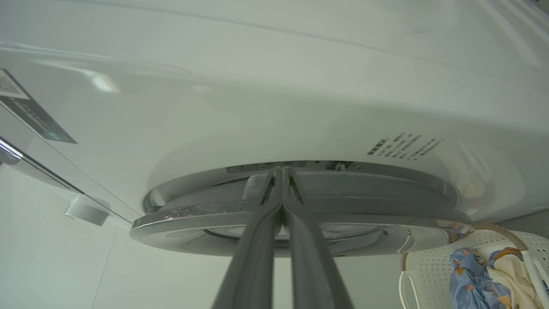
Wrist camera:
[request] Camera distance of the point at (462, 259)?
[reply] 0.434 m
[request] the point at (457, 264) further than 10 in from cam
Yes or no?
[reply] Yes
